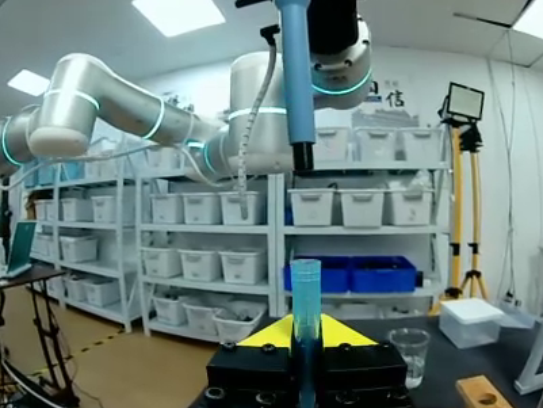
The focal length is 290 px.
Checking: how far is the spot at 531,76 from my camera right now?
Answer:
Approx. 184.9 centimeters
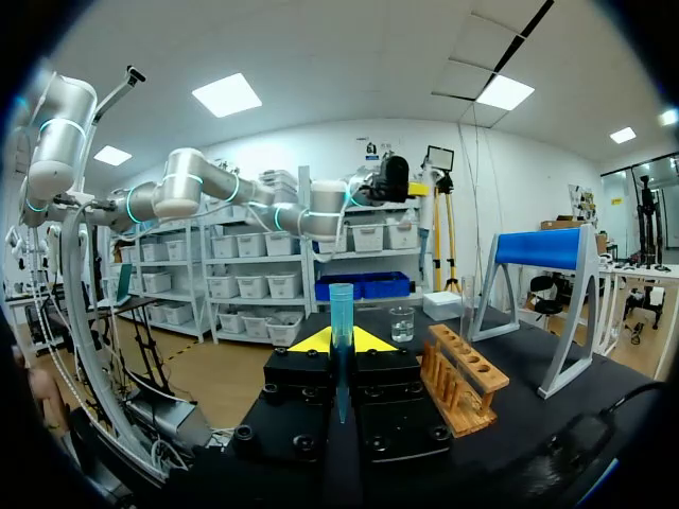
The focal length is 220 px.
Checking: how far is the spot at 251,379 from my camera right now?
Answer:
Approx. 146.2 centimeters
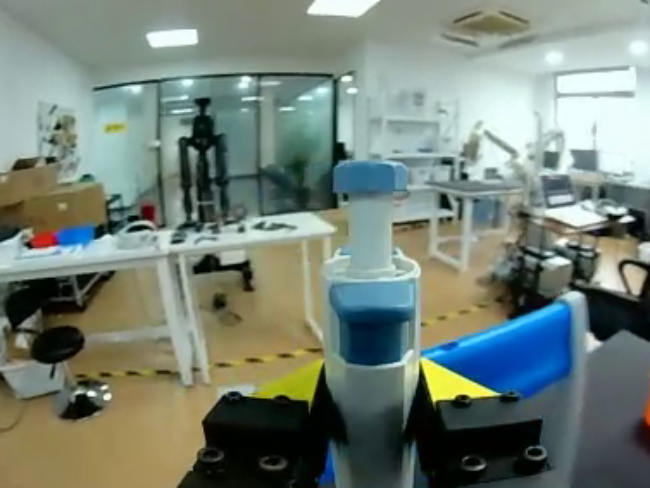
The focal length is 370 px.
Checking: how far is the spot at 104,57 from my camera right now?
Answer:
Approx. 401.9 centimeters
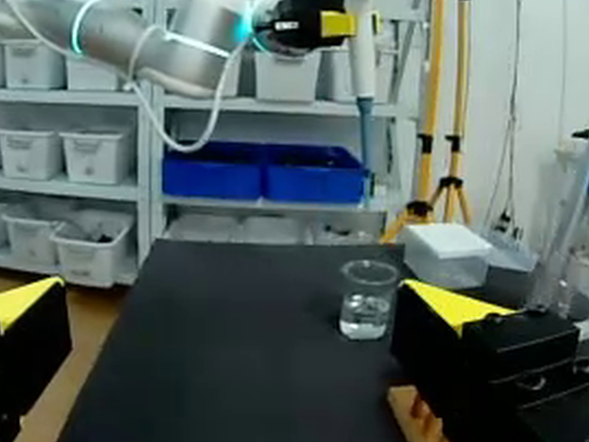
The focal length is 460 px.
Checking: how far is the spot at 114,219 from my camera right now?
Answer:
Approx. 210.0 centimeters
